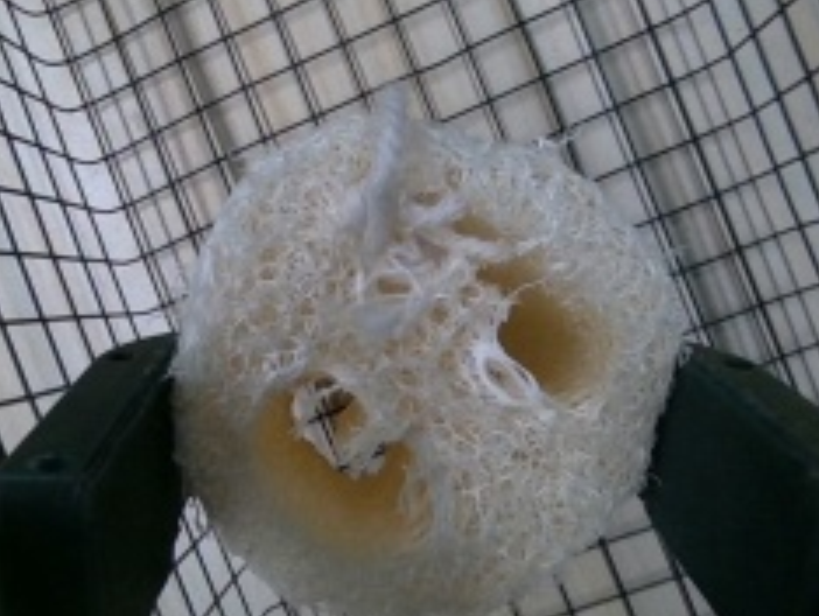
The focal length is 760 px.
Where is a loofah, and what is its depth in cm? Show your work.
Position in the image: (432, 316)
Opposite edges: (332, 606), (504, 144)
Apparent size = √((504 − 332)² + (606 − 144)²) = 493 px
Actual size ≈ 5.2 cm
Distance = focal length × actual size ÷ apparent size = 760 × 5.2 ÷ 493 = 8.0 cm
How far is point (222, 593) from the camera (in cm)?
18.9
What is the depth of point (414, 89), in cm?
17.7
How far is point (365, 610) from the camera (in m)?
0.08
